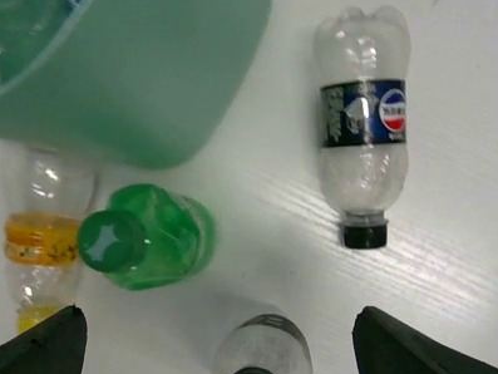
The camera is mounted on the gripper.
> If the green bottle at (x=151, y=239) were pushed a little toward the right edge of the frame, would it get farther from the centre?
no
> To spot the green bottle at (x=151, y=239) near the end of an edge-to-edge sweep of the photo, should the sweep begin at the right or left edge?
right
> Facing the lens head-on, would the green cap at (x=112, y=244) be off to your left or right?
right
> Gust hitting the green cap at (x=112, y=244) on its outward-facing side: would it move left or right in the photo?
right
